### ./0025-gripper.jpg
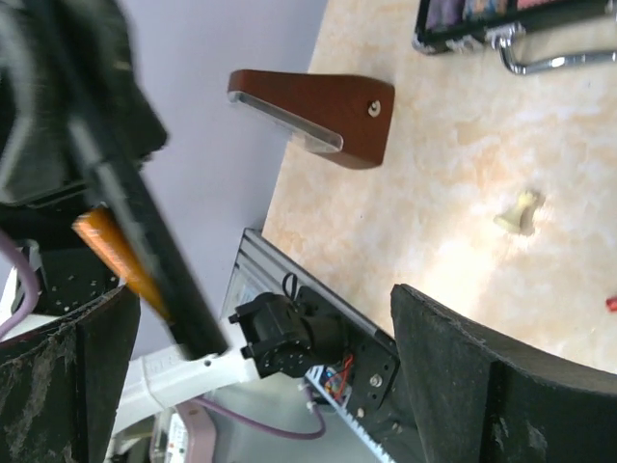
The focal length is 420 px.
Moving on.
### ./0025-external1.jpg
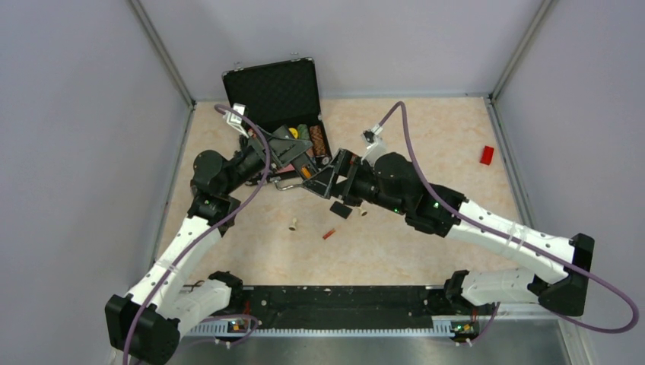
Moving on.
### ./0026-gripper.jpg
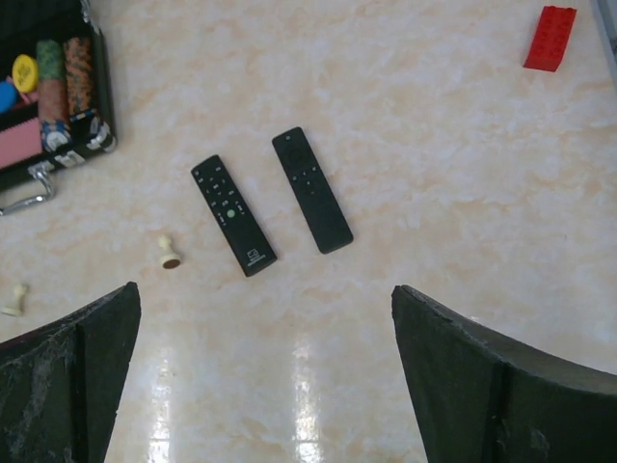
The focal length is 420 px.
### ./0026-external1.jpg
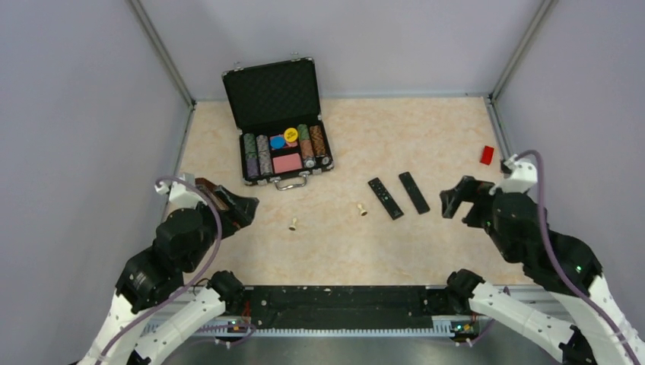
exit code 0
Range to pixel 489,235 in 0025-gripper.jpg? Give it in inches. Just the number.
16.5
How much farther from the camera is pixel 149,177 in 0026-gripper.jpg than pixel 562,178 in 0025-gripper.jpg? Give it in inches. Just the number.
5.6
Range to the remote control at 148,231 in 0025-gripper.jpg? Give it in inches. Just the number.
4.2
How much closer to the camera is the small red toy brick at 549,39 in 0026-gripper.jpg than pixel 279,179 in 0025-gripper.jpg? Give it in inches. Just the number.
10.4
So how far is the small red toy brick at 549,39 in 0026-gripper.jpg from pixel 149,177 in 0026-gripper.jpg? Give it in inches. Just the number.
18.7
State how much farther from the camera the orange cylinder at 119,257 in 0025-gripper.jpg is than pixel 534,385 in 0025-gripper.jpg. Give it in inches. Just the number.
1.8
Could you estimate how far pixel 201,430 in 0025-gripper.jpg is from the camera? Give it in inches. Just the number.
30.6
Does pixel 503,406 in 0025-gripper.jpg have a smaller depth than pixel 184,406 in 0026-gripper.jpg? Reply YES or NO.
YES
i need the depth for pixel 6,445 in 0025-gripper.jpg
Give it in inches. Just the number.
2.7
